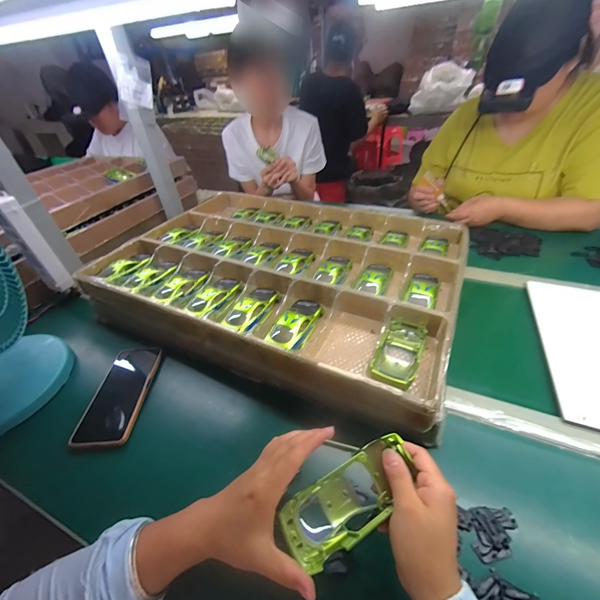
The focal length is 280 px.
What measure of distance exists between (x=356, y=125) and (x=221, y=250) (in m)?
1.542

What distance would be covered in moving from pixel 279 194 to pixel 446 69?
1.478m

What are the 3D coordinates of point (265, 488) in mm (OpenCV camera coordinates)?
(-29, 162, 245)

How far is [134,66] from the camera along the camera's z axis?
2.101ft

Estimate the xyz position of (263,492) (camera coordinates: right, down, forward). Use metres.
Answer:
(-0.031, 0.165, 0.243)

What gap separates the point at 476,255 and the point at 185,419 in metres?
0.717

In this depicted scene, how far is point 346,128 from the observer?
1736 mm

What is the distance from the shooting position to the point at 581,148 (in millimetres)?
690

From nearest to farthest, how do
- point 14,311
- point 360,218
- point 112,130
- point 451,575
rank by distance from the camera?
1. point 451,575
2. point 14,311
3. point 360,218
4. point 112,130

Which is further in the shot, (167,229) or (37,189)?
(37,189)

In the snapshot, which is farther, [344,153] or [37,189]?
[344,153]

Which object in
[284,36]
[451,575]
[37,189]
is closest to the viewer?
[451,575]

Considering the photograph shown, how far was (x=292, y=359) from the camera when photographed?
1.196 ft

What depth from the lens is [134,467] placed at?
37.5 cm

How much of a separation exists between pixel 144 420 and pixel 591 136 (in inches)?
43.54

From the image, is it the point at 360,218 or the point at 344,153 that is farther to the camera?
the point at 344,153

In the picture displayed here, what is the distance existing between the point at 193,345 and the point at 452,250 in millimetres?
548

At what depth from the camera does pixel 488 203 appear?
75.4 centimetres

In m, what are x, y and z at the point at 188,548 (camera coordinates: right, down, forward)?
(-0.097, 0.215, 0.247)

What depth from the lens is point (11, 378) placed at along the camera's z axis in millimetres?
460

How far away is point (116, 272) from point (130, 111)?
41.3 centimetres

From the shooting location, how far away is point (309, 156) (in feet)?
3.648

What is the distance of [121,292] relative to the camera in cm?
48.7
